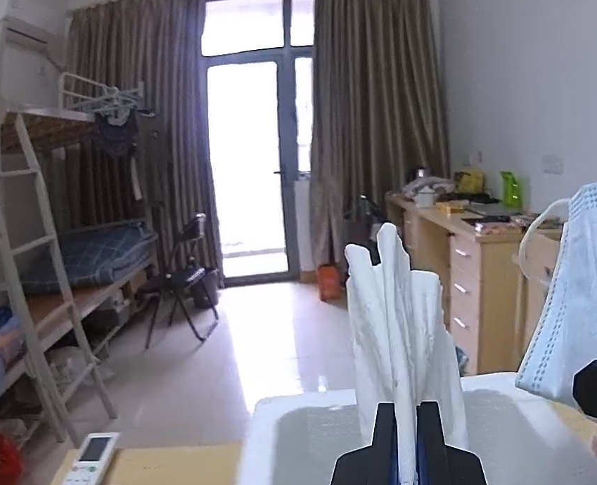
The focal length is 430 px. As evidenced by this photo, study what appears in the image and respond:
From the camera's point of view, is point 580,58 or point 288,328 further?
point 288,328

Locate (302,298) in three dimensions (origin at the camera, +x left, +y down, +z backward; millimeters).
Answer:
(-30, 427, -3327)

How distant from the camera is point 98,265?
2.827 metres

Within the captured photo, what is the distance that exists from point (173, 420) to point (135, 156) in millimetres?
2006

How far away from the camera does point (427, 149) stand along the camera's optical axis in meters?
3.452

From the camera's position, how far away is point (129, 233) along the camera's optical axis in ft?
10.811

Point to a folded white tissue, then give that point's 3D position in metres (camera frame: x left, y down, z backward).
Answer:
(403,334), at (-0.034, 0.030, -0.136)

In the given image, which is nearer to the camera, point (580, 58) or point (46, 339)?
point (580, 58)

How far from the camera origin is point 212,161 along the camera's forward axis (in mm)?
3708

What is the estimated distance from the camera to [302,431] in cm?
24.7

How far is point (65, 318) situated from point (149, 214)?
5.484 feet

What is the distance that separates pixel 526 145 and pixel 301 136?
1.997m

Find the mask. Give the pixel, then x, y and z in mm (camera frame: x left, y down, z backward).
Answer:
(586, 306), at (-98, 20, -124)

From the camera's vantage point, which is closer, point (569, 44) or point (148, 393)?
point (569, 44)

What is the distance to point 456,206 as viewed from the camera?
2.265 m

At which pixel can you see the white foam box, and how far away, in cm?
[290, 447], 23.3 cm

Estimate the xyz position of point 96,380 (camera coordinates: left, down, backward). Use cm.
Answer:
(99.2, 59.7, -183.1)

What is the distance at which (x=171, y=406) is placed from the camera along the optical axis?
191.9 cm

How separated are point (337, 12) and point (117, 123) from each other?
77.88 inches

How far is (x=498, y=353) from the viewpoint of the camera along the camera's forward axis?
5.229 ft
